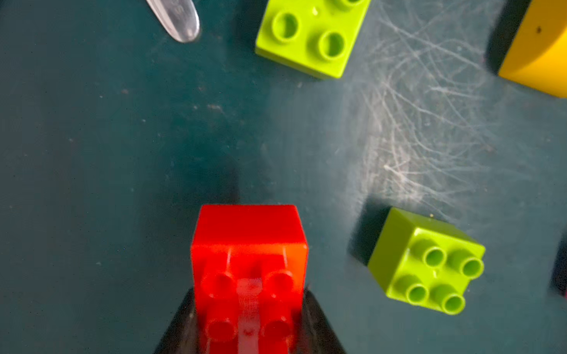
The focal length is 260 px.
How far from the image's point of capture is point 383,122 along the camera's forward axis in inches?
4.78

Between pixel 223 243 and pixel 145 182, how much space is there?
61 mm

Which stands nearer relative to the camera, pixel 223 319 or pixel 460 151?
pixel 223 319

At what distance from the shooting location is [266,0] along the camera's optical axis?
0.330ft

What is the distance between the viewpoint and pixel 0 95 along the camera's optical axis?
0.305ft

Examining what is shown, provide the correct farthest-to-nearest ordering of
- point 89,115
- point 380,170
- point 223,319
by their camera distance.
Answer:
point 380,170 > point 89,115 > point 223,319

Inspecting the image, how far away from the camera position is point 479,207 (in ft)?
0.462

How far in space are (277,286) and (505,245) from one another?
0.134 metres

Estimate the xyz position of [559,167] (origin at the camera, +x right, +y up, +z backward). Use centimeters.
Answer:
(13.0, 0.5, -14.1)

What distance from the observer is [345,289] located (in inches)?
5.65

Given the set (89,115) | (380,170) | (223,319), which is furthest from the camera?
(380,170)

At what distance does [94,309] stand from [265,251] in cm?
11.3

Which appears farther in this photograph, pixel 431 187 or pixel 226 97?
pixel 431 187

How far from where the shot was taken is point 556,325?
0.556ft

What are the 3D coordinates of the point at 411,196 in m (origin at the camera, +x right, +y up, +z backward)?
(0.060, -0.008, -0.134)

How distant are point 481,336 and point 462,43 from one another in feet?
0.482

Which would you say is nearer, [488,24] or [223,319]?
[223,319]

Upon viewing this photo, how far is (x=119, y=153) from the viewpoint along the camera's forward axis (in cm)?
10.7

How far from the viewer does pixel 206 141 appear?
0.367ft

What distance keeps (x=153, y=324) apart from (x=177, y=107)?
0.346 feet

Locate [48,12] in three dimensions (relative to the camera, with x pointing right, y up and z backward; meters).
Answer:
(-0.093, 0.061, -0.088)

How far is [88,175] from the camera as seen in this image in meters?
0.108

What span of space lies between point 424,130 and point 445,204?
3.7 centimetres
